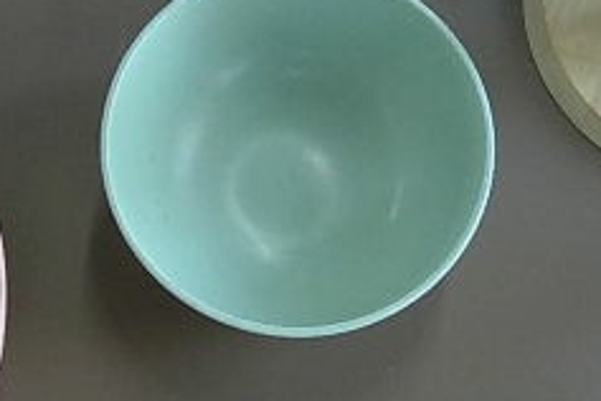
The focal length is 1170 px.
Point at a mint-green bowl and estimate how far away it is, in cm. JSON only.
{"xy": [303, 140], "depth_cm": 44.7}
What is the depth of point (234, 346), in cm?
44.4
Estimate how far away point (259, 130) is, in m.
0.448
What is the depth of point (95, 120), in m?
0.465
